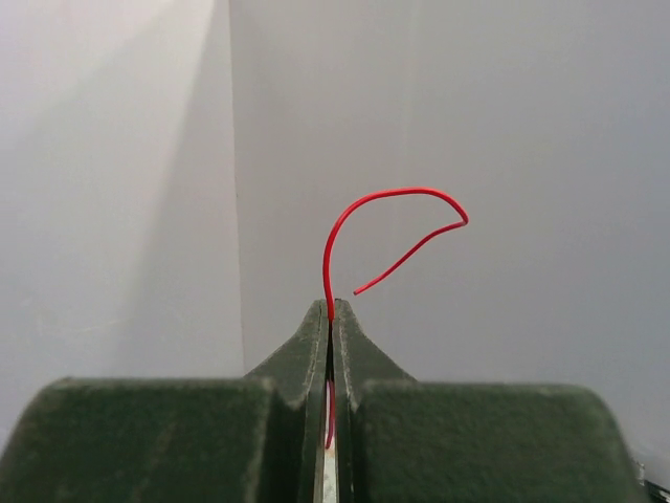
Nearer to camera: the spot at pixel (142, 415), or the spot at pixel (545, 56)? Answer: the spot at pixel (142, 415)
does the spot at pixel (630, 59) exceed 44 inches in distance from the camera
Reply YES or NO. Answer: NO
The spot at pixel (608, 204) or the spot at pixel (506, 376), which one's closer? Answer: the spot at pixel (608, 204)
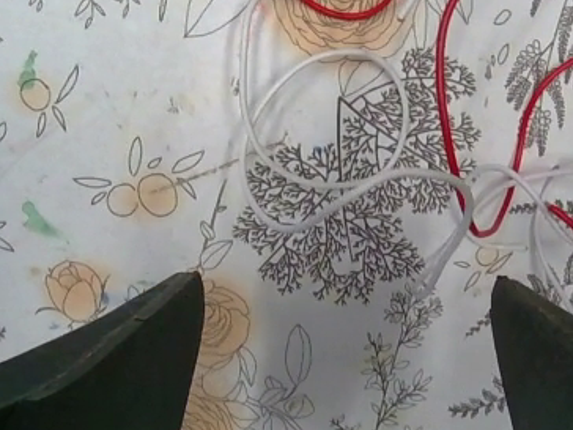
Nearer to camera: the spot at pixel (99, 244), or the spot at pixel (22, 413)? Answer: the spot at pixel (22, 413)
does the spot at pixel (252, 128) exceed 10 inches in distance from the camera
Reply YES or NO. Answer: NO
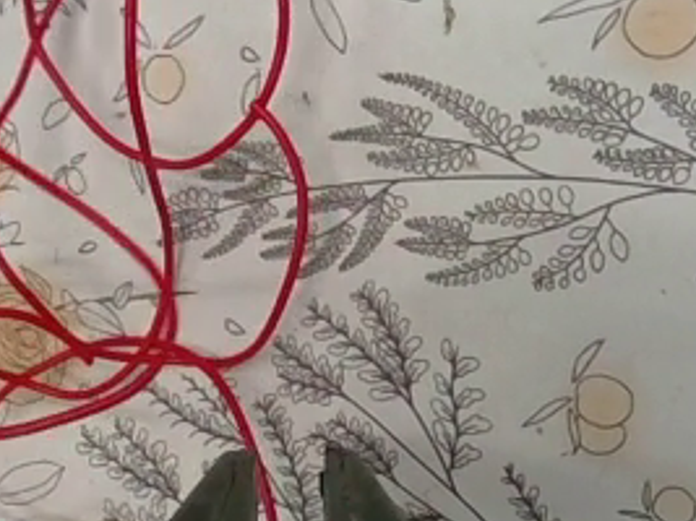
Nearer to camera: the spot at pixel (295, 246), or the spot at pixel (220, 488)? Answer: the spot at pixel (220, 488)
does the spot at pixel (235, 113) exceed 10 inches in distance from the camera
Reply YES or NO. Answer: NO
